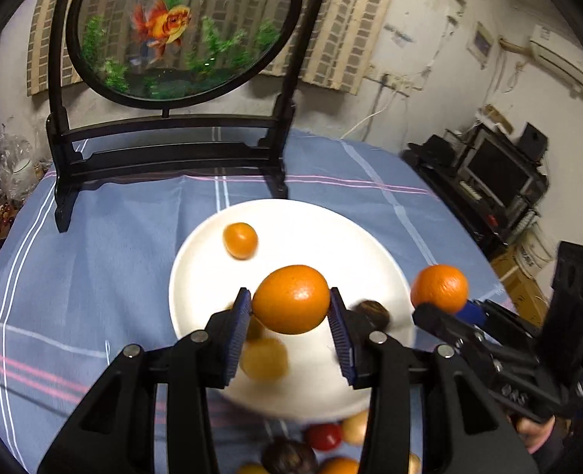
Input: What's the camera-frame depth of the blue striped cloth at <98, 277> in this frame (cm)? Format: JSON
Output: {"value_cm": 18.0}
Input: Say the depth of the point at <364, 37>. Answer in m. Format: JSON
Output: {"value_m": 0.620}
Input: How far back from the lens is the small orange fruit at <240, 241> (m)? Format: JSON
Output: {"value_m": 0.237}
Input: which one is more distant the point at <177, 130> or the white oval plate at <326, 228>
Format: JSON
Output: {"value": "point at <177, 130>"}
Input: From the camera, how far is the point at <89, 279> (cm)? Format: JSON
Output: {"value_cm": 17.5}
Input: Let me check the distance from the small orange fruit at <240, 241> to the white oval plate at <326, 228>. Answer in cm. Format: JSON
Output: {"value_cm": 11.9}
